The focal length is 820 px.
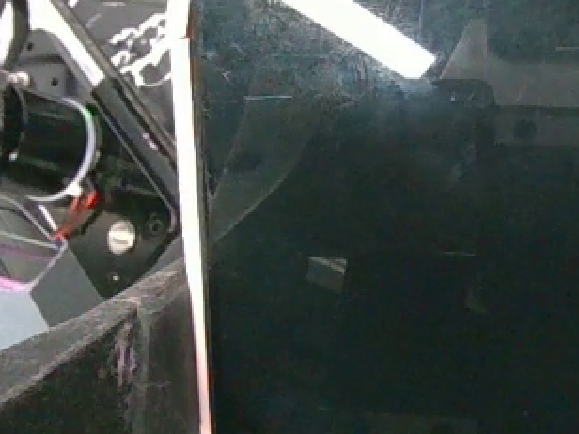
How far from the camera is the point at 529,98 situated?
0.107 meters

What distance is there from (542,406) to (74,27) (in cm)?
52.1

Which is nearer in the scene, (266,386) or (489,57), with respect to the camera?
(489,57)

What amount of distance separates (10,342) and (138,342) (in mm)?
476

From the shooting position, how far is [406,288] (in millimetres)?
120

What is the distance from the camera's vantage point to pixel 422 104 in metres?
0.112

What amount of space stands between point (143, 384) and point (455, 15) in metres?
0.064

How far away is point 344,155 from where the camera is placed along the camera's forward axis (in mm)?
118

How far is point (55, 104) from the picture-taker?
20.31 inches

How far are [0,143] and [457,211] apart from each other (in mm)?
392

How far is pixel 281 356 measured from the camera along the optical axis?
130 millimetres

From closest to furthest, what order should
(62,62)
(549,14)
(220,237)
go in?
(549,14) → (220,237) → (62,62)

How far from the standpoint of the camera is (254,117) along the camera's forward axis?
0.394 ft

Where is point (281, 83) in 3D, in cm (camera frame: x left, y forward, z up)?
(0.1, 11.8, 1.9)

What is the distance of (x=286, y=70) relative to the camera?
0.383ft

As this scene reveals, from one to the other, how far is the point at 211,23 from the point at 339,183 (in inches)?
1.13

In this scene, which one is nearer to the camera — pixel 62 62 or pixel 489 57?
pixel 489 57

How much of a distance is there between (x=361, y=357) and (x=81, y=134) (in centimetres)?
42.1

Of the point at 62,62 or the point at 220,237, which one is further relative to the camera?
the point at 62,62

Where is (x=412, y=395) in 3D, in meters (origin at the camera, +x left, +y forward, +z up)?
(-0.019, 0.125, -0.027)

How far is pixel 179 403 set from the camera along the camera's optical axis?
12.8 cm

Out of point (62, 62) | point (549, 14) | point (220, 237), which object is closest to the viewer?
point (549, 14)

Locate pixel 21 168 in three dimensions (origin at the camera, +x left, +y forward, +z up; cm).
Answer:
(14.4, 49.4, 2.8)
